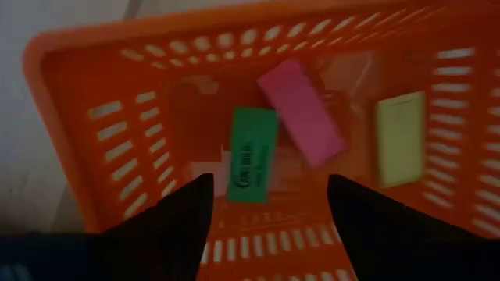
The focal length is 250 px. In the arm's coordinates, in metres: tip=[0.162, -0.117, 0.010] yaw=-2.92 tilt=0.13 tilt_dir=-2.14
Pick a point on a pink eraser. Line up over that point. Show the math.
Pink eraser: pixel (285, 84)
Going straight down, the gripper lands at: (269, 174)
Error right in the picture ≈ 0.007 m
Error up in the picture ≈ 0.043 m
Picture right, in the arm's axes = (cos(yaw), sin(yaw)) = (cos(-2.92), sin(-2.92)) = (-0.976, -0.220)
Picture up, in the arm's axes = (-sin(yaw), cos(yaw)) = (0.220, -0.976)
Move = error right × picture right + error up × picture up = 0.007 × (-0.976, -0.220) + 0.043 × (0.220, -0.976) = (0.003, -0.044) m
Target = tip + move = (0.162, -0.117) + (0.003, -0.044) = (0.165, -0.161) m
Distance to move = √(0.003² + (-0.044)²) = 0.044 m
Lined up to begin with (within 0.02 m)? 0.044 ≥ 0.02, so no
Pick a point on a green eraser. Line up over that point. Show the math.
Green eraser: pixel (254, 120)
Going straight down, the gripper lands at: (269, 174)
Error right in the picture ≈ -0.007 m
Error up in the picture ≈ 0.027 m
Picture right, in the arm's axes = (cos(yaw), sin(yaw)) = (cos(-2.92), sin(-2.92)) = (-0.976, -0.220)
Picture up, in the arm's axes = (-sin(yaw), cos(yaw)) = (0.220, -0.976)
Move = error right × picture right + error up × picture up = -0.007 × (-0.976, -0.220) + 0.027 × (0.220, -0.976) = (0.013, -0.025) m
Target = tip + move = (0.162, -0.117) + (0.013, -0.025) = (0.175, -0.142) m
Distance to move = √(0.013² + (-0.025)²) = 0.028 m
Lined up to begin with (within 0.02 m)? 0.028 ≥ 0.02, so no
